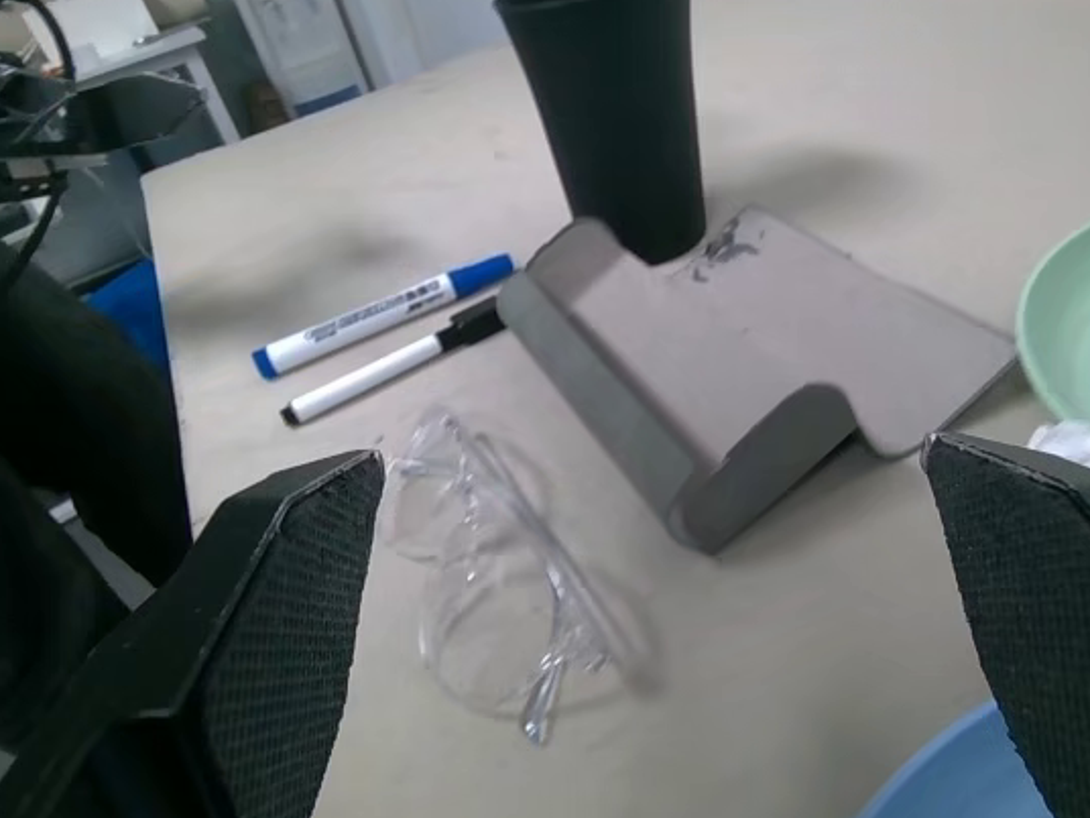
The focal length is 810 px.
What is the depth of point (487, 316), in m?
0.345
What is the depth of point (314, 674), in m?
0.078
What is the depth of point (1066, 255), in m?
0.252
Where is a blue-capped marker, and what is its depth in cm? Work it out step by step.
Location: (291, 353)
Edges: (256, 367), (511, 259)
Apparent size = √((511 − 256)² + (367 − 259)²) = 277 px
Real size ≈ 12.8 cm
Distance from the camera = focal length × real size / apparent size = 810 × 12.8 / 277 = 37.4 cm
